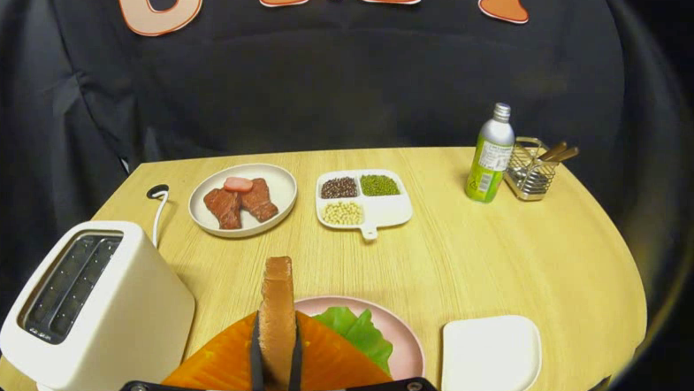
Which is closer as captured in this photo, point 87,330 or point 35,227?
point 87,330

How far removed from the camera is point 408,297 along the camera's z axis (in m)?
0.343

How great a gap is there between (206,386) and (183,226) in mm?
450

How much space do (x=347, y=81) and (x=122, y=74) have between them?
0.680m

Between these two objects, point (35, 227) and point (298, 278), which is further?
point (35, 227)

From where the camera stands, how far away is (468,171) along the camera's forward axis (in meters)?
0.612

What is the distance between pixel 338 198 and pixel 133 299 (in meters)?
0.366

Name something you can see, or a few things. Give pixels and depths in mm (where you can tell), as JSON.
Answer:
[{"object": "pink plate", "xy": [407, 348], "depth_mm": 264}, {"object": "wire basket", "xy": [530, 172]}, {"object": "green-labelled bottle", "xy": [490, 154], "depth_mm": 442}, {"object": "leafy greens", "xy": [360, 331], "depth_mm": 277}, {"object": "white toaster", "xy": [97, 313], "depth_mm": 133}, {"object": "white tray", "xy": [489, 358], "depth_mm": 252}]

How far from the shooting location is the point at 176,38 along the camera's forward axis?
549 mm

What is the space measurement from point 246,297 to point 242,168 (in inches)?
12.75

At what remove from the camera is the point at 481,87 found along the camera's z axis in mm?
649

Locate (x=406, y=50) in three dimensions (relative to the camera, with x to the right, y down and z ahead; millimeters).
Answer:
(160, -383, 597)

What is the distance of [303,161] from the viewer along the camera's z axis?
2.112 ft

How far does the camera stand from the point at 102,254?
0.192 meters

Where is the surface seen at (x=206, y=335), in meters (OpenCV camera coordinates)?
(-0.156, 0.194, 0.276)

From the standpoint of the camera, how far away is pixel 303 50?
59.7 centimetres

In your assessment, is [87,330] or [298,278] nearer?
[87,330]

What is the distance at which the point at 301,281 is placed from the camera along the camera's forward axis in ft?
1.188
